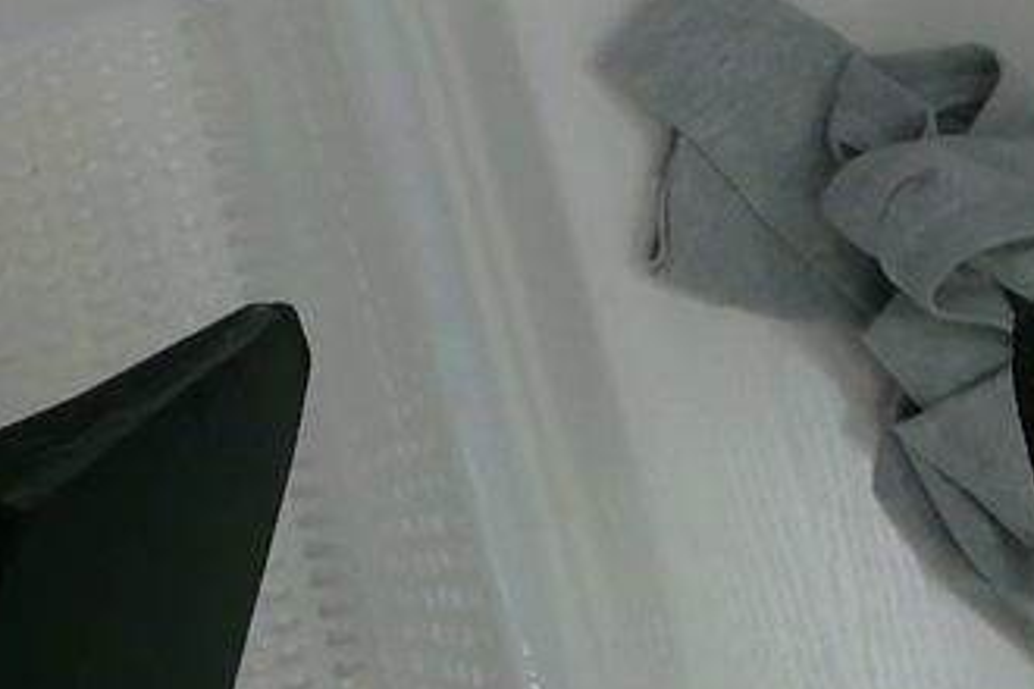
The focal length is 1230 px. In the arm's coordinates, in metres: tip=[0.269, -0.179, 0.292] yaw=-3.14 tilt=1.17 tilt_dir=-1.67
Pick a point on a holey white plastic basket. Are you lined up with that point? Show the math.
Holey white plastic basket: pixel (14, 64)
Going straight down, the gripper lands at: (497, 436)
Offset right in the picture ≈ -0.155 m
Offset up in the picture ≈ 0.124 m
Picture right, in the arm's axes = (cos(yaw), sin(yaw)) = (cos(-3.14), sin(-3.14)) = (-1.000, -0.002)
Picture up, in the arm's axes = (-sin(yaw), cos(yaw)) = (0.002, -1.000)
Move = offset right · picture right + offset up · picture up = -0.155 · (-1.000, -0.002) + 0.124 · (0.002, -1.000) = (0.155, -0.124) m
Goal = tip + move = (0.269, -0.179) + (0.155, -0.124) = (0.424, -0.303) m
Length of the move = √(0.155² + (-0.124)²) = 0.198 m
Lined up (within 0.02 m)? 0.198 ≥ 0.02, so no
